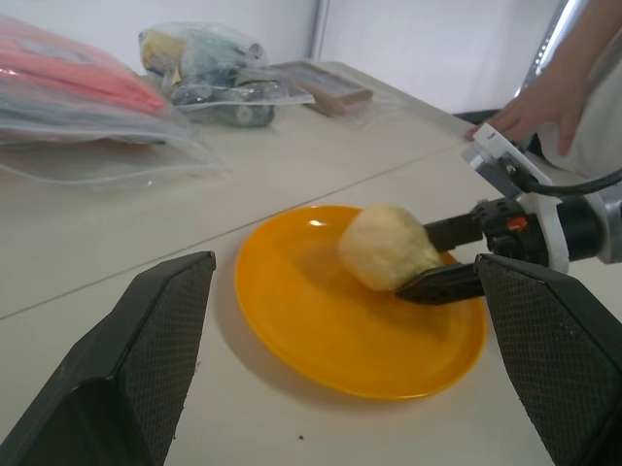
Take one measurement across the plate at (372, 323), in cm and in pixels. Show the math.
Physical size: about 18.8 cm
Edges: (251, 233), (452, 383)
Size in the image = sqrt((452 - 251)^2 + (383 - 233)^2) = 251 px
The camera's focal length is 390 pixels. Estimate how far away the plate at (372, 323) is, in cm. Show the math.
Distance from the camera = focal length * physical size / size in the image = 390 * 18.8 / 251 = 29.2 cm
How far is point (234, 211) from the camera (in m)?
0.382
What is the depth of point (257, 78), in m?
0.496
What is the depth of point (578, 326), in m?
0.065
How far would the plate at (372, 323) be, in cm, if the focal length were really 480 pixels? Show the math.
Distance from the camera = focal length * physical size / size in the image = 480 * 18.8 / 251 = 36.0 cm
